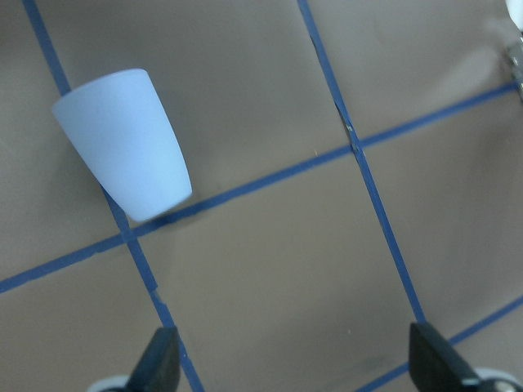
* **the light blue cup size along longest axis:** 10.5 centimetres
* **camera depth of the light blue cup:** 27.1 centimetres
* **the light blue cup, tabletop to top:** 8.0 centimetres
